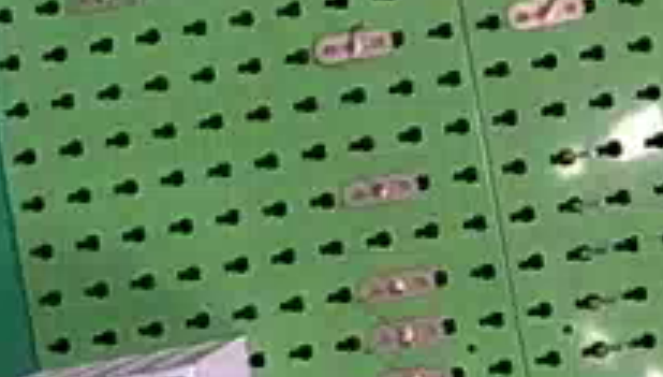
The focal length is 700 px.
Input: Judge whether the surface at [304, 104] lies more than 35 cm away from the camera.
Output: yes
Input: distance camera the surface at [49, 178]
Report lengths in centimetres. Number only.
Output: 77.1
Input: Estimate the true distance between the surface at [11, 143] and the surface at [304, 104]. Report lengths in centimetres. Number only.
Output: 30.6
Input: distance camera the surface at [484, 304]
Report lengths in centimetres. Number only.
Output: 69.2
Input: What is the distance between the camera and the surface at [11, 143] in centimetres? Number only.
Output: 78.0
Input: How far is the surface at [484, 323] from where the picture was taken in centimetres? Number only.
Output: 71.3
Input: Find the distance between the surface at [362, 78] and the surface at [494, 365]. Report lengths in centimetres. Number only.
Output: 32.9
Input: What's the distance from my viewpoint to the surface at [494, 365] in centimetres? Number only.
Output: 70.7
